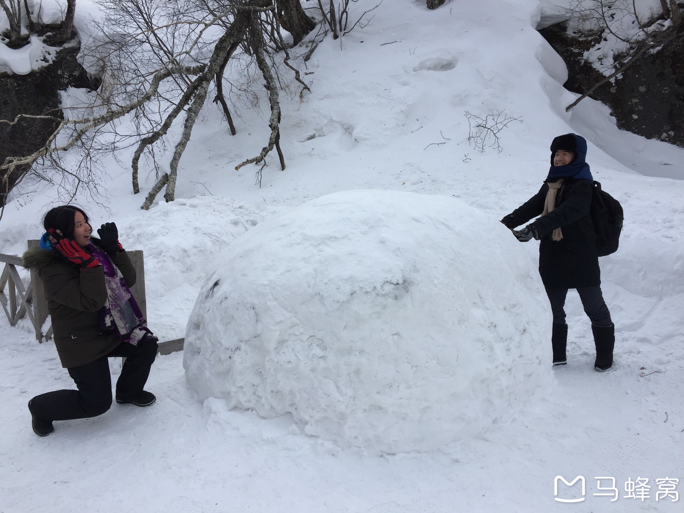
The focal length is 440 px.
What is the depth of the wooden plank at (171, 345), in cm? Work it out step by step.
Endpoints: (157, 349), (183, 344)
Physical span ≈ 22.3 cm
Span in pixels = √((183 − 157)² + (349 − 344)²) = 26 px
Distance from the camera = focal length × physical span / span in pixels = 440 × 22.3 / 26 = 377.4 cm
